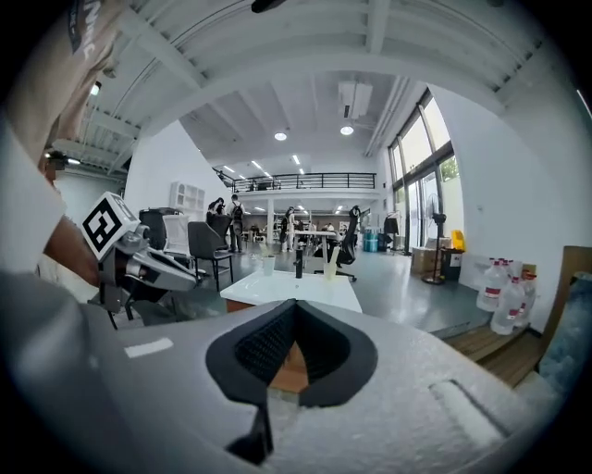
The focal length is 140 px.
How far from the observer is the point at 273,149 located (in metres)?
6.137

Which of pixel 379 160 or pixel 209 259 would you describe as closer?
pixel 209 259

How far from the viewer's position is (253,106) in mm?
4224

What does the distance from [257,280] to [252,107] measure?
21.102 feet

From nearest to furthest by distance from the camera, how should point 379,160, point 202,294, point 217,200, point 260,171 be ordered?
point 202,294
point 217,200
point 379,160
point 260,171

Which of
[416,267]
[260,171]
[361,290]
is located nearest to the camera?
[361,290]

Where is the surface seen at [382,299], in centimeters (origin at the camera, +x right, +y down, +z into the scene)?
(98.6, 76.0, 137.8)

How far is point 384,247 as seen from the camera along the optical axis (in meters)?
4.787

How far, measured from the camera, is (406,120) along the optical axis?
3.081 m

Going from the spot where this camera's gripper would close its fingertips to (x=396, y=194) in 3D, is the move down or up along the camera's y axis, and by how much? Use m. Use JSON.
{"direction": "up", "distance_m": 1.509}

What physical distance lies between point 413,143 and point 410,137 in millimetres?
354

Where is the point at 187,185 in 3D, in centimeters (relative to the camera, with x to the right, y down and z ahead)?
(-284.3, -124.4, 299.2)

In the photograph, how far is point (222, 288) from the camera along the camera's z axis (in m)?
1.557

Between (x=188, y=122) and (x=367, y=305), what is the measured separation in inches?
335.81

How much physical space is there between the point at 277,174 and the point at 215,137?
388.4 centimetres

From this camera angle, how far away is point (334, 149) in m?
5.843

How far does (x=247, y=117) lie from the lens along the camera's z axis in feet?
15.748

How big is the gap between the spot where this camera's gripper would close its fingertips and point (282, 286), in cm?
63.2

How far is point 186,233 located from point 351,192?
6.161m

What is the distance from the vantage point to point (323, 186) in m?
6.352

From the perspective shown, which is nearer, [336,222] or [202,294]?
[202,294]

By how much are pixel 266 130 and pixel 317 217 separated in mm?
4971

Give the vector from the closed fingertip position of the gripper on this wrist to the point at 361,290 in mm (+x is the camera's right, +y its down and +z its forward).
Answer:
(856, 695, 1571)

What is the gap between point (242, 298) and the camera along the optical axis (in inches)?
20.56

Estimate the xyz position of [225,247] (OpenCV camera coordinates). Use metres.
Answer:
(-1.243, 0.246, 2.273)

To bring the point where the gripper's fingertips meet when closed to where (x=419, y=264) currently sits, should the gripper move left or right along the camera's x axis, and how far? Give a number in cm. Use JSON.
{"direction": "right", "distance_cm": 237.0}

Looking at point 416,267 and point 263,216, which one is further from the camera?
point 263,216
